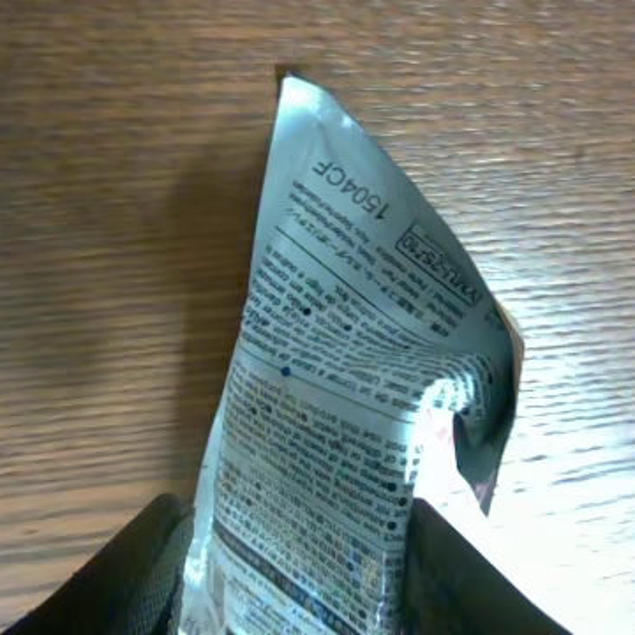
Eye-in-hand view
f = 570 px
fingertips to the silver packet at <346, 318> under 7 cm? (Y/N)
Y
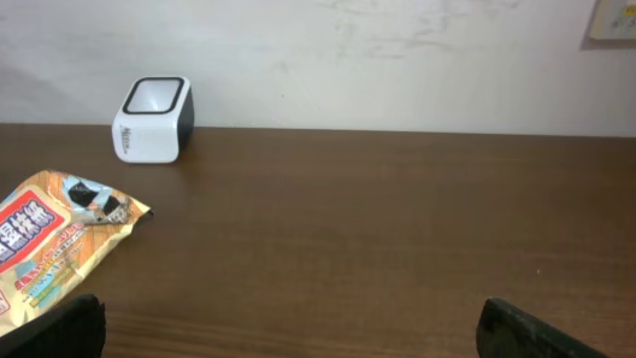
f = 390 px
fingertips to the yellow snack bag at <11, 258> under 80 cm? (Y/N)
Y
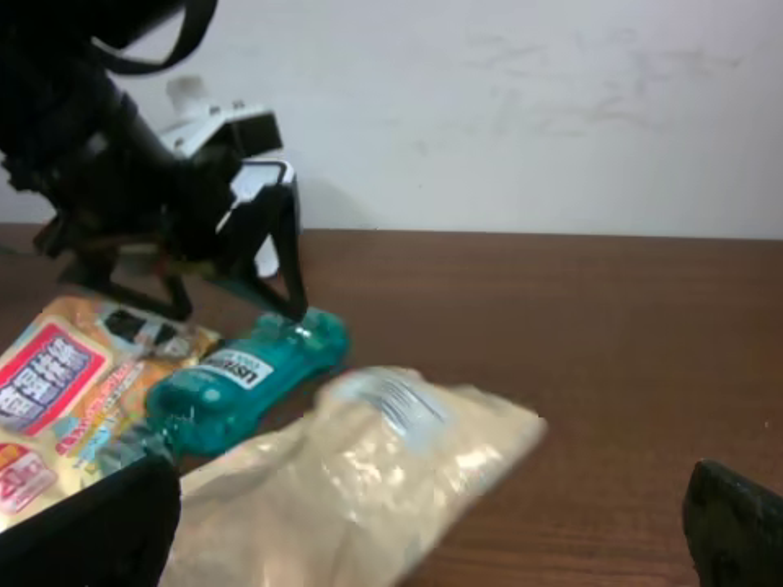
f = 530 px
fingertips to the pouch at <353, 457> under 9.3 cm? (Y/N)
N
